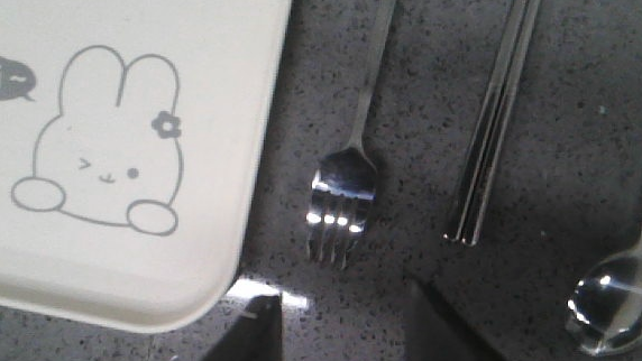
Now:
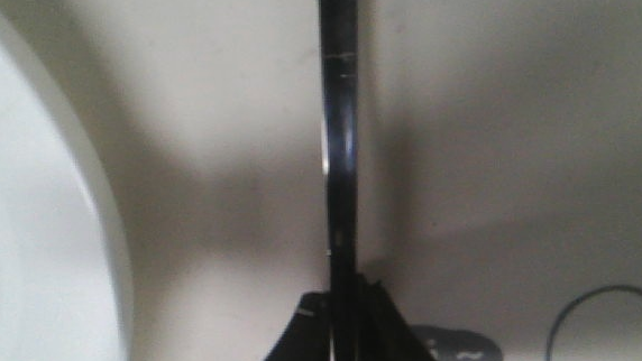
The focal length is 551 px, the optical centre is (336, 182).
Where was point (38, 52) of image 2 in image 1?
out of view
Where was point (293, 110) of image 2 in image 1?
out of view
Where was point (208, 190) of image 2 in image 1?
out of view
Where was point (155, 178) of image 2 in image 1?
out of view
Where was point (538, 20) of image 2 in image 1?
out of view
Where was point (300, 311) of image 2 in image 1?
on the gripper
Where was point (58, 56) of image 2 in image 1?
out of view
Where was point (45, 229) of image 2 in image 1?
out of view
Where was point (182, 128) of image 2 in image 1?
out of view
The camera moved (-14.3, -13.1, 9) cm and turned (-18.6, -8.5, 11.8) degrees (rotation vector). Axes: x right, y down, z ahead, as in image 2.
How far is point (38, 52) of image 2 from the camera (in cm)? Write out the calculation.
In image 1: out of view, so can't triangulate
Estimated depth: about 11.5 cm
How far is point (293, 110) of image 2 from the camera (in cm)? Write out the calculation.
In image 1: out of view, so can't triangulate
Estimated depth: about 11.7 cm
